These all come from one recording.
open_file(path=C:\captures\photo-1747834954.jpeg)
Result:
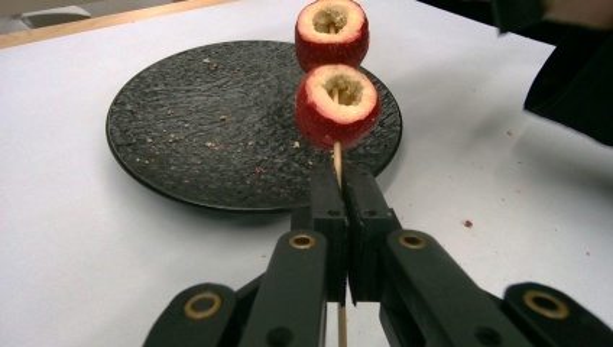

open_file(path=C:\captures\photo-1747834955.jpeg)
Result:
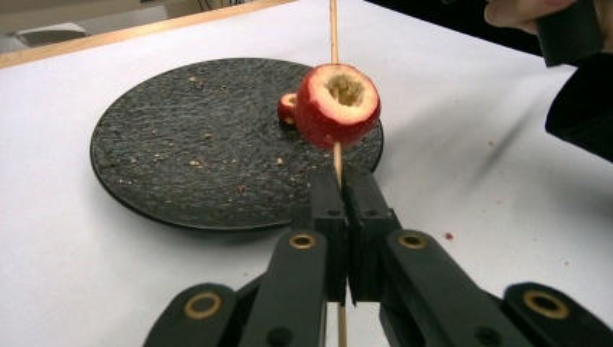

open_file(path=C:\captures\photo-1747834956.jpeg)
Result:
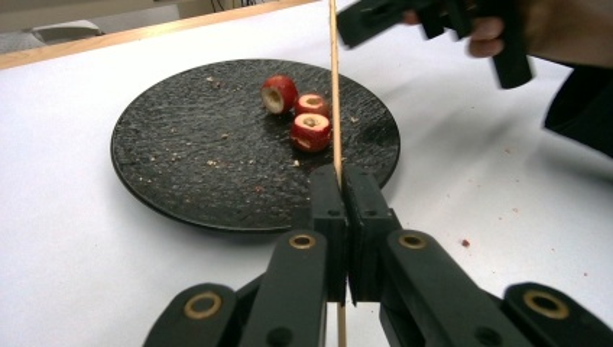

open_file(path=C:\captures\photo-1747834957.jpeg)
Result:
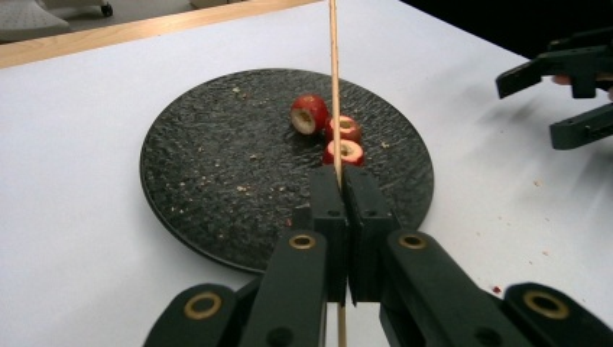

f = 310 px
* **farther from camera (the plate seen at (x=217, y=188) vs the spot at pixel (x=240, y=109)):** the spot at pixel (x=240, y=109)
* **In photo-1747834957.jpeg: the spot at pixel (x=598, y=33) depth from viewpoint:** 10.7 inches
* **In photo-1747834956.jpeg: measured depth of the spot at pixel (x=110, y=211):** 7.7 inches
